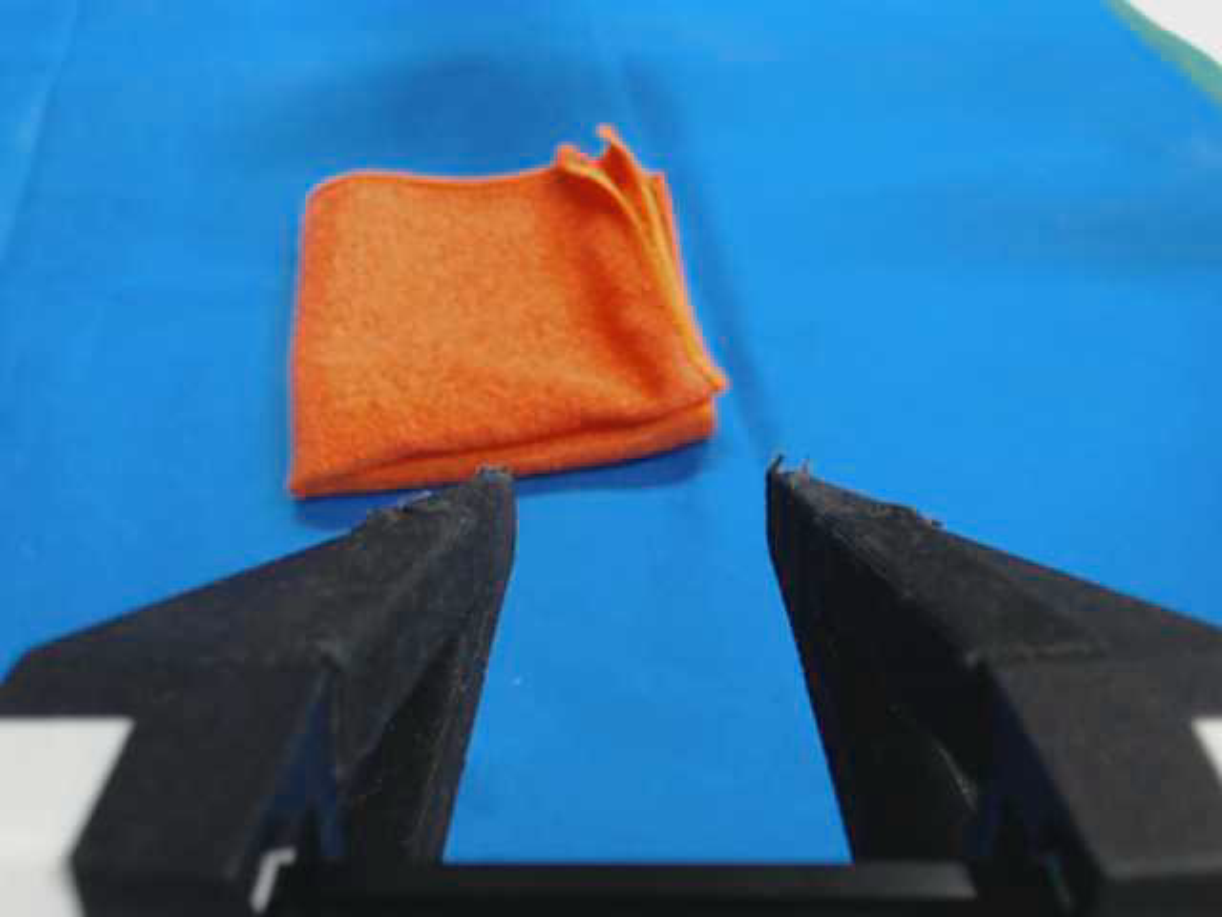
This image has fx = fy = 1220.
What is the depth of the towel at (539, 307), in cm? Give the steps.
Actual size ~ 13.5 cm
Endpoints: (292, 352), (683, 281)
Apparent size = sqrt((683 - 292)**2 + (352 - 281)**2) = 397 px
Distance from the camera = focal length * actual size / apparent size = 1220 * 13.5 / 397 = 41.5 cm
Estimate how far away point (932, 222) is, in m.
0.465
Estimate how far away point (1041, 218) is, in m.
0.465
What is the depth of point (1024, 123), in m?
0.507
